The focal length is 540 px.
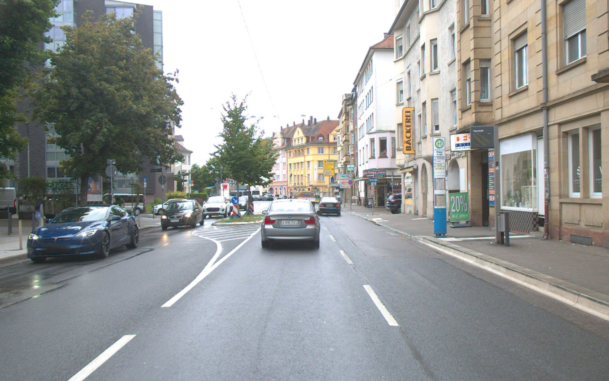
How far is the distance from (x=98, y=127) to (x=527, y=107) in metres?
21.0

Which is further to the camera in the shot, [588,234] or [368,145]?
[368,145]

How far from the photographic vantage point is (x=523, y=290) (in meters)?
9.47

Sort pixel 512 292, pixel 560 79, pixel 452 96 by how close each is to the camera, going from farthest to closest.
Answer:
1. pixel 452 96
2. pixel 560 79
3. pixel 512 292

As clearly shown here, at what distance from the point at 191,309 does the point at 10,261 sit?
10.7 meters

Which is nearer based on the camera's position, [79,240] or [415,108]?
[79,240]

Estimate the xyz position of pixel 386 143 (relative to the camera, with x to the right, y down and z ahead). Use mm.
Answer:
(8471, -4643, 55434)

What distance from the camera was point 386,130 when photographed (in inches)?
2207

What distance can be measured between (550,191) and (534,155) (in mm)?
1915

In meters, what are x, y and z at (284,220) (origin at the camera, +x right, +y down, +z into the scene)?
(-0.56, 0.78, 15.04)

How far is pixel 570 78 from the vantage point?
50.3 feet

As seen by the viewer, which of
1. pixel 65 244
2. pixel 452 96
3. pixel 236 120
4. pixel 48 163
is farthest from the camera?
pixel 48 163

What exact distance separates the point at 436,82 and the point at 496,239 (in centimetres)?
1563

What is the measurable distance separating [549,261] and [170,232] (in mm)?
18406

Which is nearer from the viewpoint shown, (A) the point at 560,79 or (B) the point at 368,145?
(A) the point at 560,79

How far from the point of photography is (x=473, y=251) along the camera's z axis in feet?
46.0

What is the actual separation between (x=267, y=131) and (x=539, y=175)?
16.5 m

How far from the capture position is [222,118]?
31.6m

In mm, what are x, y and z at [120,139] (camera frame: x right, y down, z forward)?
(-10884, -2873, 32162)

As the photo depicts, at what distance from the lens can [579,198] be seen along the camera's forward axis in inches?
592

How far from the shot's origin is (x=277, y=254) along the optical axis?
14548 mm

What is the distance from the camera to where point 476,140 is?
16.0 metres

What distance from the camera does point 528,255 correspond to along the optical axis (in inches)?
506
